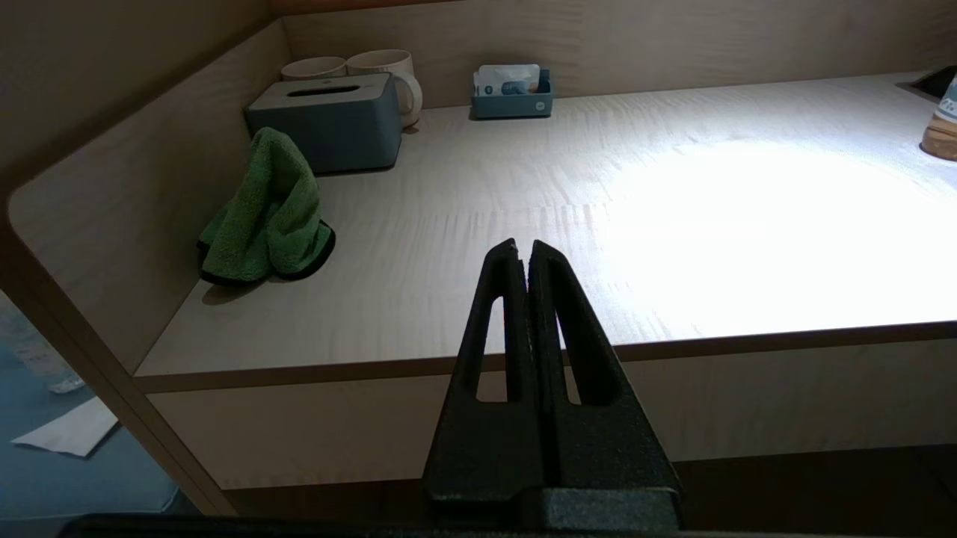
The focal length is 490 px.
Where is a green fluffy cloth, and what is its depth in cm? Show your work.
Location: (267, 236)
Endpoints: (243, 284), (308, 165)
Size in the image = √((308 − 243)² + (284 − 165)²) = 136 px
True size ≈ 12.4 cm
Distance from the camera = focal length × true size / size in the image = 490 × 12.4 / 136 = 44.7 cm
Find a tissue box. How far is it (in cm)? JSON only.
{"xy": [337, 116], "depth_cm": 55.3}
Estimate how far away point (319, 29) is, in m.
0.69
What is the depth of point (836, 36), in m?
0.71
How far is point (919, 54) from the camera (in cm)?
72.9
